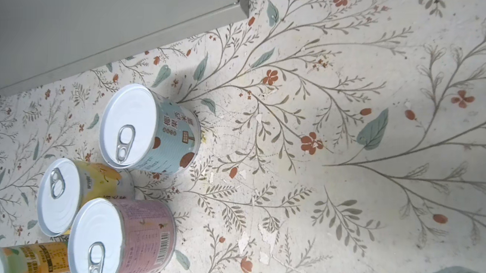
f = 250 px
Wider than 20cm? I mean the white-lidded can at column 150, row 137. Write 1 for yes and 0 for no.
Answer: 0
Roughly how long would you say the white-lidded can at column 150, row 137 is? Reply in plain English.
Answer: About 9.5cm.
what is distance of the white-lidded can at column 150, row 137 to the camera
Reply in plain English.
Answer: Maybe 21.7cm.
camera to the pink can at column 123, row 237 distance pls
Reply in plain English.
Answer: 20.9cm.
